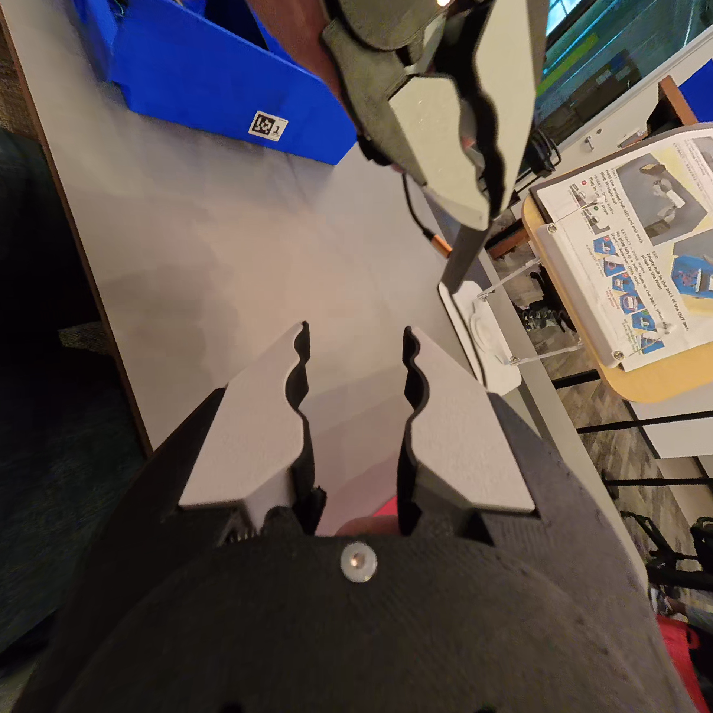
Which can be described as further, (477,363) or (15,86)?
(15,86)

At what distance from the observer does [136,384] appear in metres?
0.21

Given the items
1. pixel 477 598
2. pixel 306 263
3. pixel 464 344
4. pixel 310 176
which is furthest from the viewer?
pixel 464 344

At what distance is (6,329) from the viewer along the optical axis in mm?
243

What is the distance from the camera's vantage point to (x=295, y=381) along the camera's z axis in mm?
100

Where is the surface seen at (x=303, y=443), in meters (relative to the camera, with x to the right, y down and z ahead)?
(-0.013, 0.022, 0.075)

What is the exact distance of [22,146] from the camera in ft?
0.85

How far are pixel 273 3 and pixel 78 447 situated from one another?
297 millimetres

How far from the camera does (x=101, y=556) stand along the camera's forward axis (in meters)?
0.05

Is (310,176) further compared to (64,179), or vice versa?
(310,176)

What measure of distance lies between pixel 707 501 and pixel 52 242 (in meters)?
7.09

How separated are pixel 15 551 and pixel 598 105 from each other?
18.313 feet

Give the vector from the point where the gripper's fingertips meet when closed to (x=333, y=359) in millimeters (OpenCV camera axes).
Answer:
(-26, 19, 174)

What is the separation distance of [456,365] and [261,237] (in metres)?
0.29

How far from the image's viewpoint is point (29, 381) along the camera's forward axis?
221 mm

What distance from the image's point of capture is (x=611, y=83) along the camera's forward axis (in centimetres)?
355.4

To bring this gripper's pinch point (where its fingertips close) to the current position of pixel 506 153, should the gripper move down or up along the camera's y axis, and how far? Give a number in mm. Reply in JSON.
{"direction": "up", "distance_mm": 90}

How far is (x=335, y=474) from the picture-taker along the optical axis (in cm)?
28.0

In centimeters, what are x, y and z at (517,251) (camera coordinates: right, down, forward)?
(179.7, -117.3, 333.2)

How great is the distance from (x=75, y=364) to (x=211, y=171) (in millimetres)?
228

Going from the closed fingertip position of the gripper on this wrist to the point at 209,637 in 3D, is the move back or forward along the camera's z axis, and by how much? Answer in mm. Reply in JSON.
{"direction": "back", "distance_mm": 111}

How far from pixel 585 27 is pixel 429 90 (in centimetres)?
608.5

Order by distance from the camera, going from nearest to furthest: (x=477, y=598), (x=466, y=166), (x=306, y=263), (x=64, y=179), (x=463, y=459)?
(x=477, y=598)
(x=463, y=459)
(x=466, y=166)
(x=64, y=179)
(x=306, y=263)

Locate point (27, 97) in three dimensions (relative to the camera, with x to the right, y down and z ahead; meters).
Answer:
(-0.262, -0.206, 0.238)

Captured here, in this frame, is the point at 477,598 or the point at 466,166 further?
the point at 466,166

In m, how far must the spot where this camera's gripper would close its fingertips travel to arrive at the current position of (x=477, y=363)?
0.41

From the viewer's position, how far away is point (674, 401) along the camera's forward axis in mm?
3506
